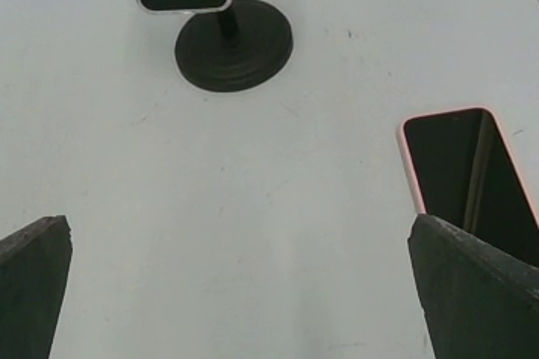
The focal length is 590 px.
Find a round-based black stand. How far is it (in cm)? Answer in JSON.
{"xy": [233, 49], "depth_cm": 53.5}
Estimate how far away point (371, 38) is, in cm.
53.3
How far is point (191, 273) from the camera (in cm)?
43.1
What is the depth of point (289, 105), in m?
0.506
